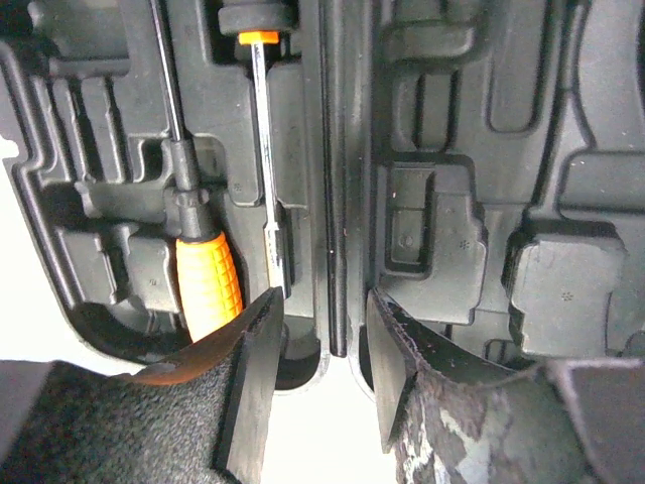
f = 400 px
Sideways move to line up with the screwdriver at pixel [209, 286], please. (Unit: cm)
4.7 centimetres to the left.

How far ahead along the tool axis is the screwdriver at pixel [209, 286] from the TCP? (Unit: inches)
0.3 inches.

